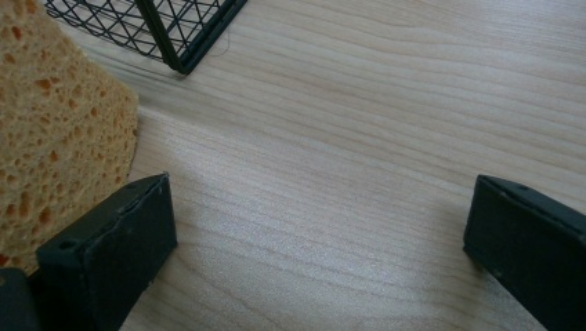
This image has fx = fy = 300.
What's the z-distance of the sponge seen at [55, 138] from the camera?
Options: 10.6 cm | 3.7 cm | 7.5 cm | 5.2 cm
7.5 cm

Does the spot at [138, 17] appear deeper in the image than the spot at [498, 259]?
Options: No | Yes
Yes

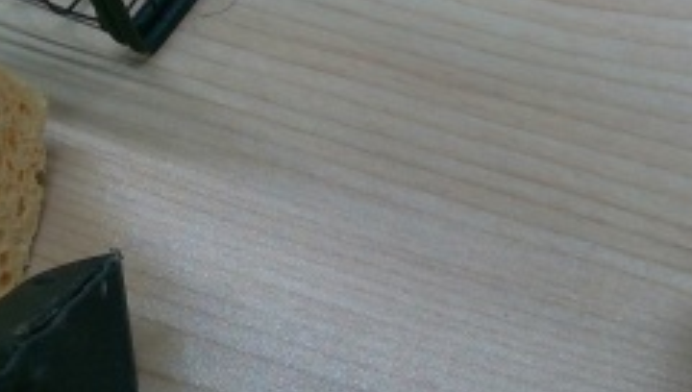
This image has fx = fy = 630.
What's the z-distance of the spot at [557, 188] from the camera?
Options: 2.9 cm | 11.0 cm | 1.5 cm | 5.6 cm
11.0 cm

Does the spot at [209, 38] appear deeper in the image than the spot at [644, 229]?
Options: No | Yes
Yes

